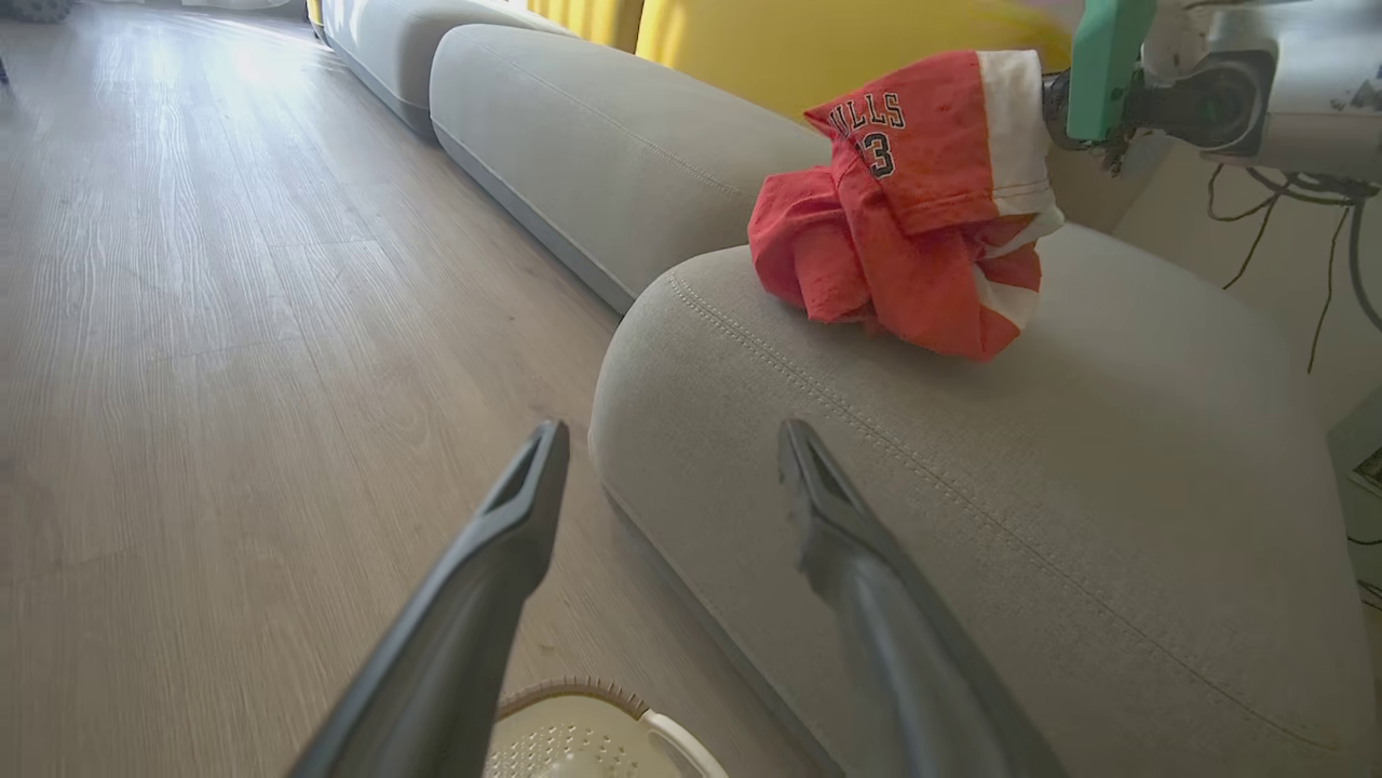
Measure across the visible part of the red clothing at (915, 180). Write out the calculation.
True size ≈ 17.7 cm
Endpoints: (878, 324), (949, 52)
Size in pixels = √((949 − 878)² + (324 − 52)²) = 281 px
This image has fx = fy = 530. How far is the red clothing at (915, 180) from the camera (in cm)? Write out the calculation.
Depth = focal length × true size / size in pixels = 530 × 17.7 / 281 = 33.4 cm
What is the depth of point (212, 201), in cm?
105.5
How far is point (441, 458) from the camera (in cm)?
66.7
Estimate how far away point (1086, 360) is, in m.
0.413
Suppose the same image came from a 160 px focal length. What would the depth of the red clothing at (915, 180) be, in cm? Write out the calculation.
Depth = focal length × true size / size in pixels = 160 × 17.7 / 281 = 10.1 cm
